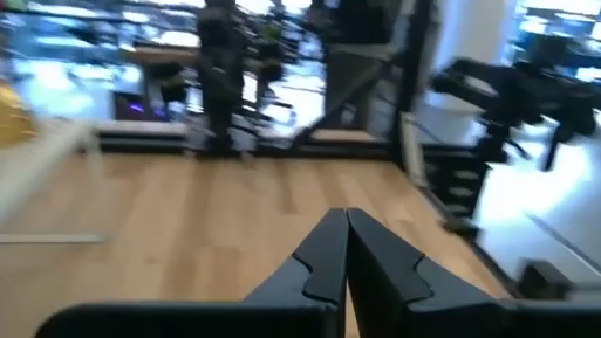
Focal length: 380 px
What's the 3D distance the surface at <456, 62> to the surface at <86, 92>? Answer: approx. 161.1 inches
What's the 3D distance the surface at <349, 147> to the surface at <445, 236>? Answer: approx. 13.2 inches
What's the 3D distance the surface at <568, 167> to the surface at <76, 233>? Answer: approx. 147.6 inches
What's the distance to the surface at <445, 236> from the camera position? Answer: approx. 22.5 inches
